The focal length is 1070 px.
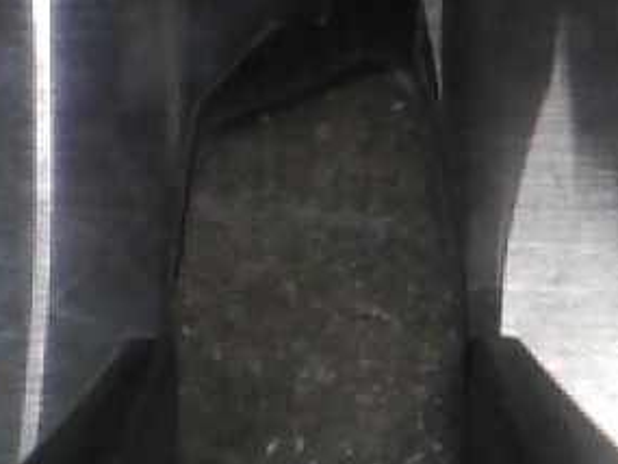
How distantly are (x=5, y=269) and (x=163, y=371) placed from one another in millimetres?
32

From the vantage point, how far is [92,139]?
13.0 centimetres

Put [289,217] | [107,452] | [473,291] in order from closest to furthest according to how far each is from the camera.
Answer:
[107,452], [289,217], [473,291]

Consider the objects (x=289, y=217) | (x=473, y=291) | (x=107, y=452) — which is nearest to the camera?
(x=107, y=452)

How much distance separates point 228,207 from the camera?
0.372ft

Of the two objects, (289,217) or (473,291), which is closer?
(289,217)

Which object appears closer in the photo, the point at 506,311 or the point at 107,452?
the point at 107,452

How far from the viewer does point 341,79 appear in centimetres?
11.0

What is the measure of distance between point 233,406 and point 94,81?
42mm

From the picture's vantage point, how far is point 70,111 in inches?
5.09

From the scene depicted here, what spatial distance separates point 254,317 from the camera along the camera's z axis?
11.7cm

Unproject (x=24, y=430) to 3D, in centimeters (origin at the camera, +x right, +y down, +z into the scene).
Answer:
(-3.8, 2.6, 14.5)

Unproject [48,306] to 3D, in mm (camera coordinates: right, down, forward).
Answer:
(-33, 9, 138)

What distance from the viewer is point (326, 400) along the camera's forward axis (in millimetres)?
119

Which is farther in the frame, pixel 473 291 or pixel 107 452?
pixel 473 291

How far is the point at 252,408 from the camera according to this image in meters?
0.120

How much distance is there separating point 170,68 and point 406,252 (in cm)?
3.7

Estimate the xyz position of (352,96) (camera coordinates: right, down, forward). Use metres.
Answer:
(0.004, -0.014, 0.110)

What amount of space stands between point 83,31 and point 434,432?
0.061 m

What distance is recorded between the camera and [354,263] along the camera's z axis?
11.4 cm

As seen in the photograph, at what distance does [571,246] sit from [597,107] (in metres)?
0.017

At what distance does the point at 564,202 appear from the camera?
128 mm

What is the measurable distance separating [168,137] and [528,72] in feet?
0.144
